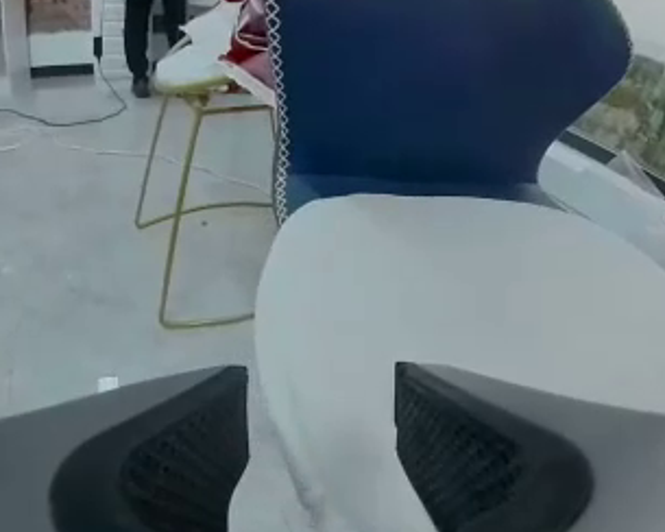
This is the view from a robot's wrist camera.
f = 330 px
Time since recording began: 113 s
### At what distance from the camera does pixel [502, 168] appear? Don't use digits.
Three hundred eighty-one millimetres

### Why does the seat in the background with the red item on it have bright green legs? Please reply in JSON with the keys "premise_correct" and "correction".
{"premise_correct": false, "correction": "The legs are thin and gold-coloured, not bright green."}

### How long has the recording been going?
113 seconds

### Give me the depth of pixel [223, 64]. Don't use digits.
Four hundred fifty-nine millimetres

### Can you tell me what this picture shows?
Two dark gripper fingers point toward a white rounded surface in front of a blue backrest with white zigzag stitching, with a gold-legged seat, cables on a pale floor and someone's dark-trousered legs behind.

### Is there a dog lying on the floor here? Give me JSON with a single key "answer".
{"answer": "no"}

